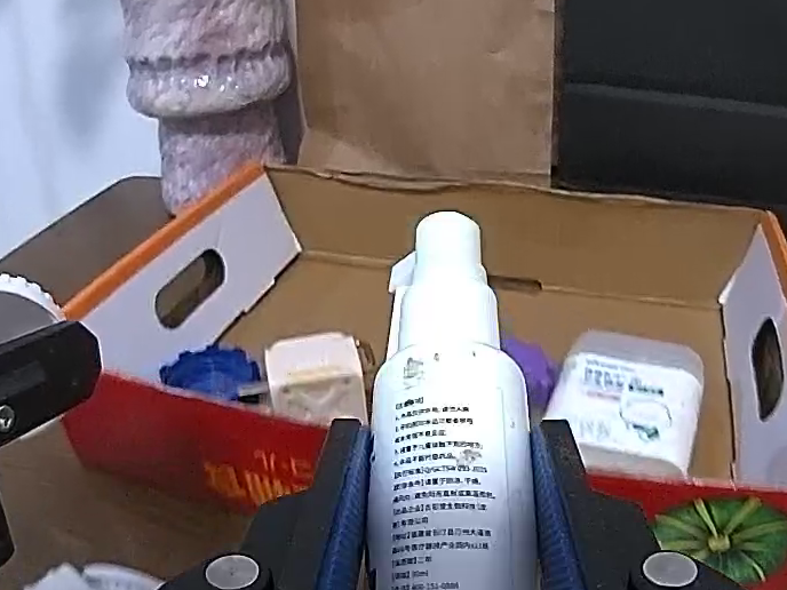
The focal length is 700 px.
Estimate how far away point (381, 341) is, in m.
0.39
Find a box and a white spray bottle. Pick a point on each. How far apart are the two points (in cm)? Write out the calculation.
Box: pixel (734, 509), depth ~ 20.2 cm
White spray bottle: pixel (453, 453), depth ~ 10.7 cm
Difference in the image plane ~ 10.4 cm
Depth difference = 20.2 - 10.7 = 9.5 cm
Straight-line distance = sqrt(difference in the image plane**2 + depth difference**2) = sqrt(10.4**2 + 9.5**2) = 14.1 cm
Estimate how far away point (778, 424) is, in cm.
26.3
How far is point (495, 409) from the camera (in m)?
0.11
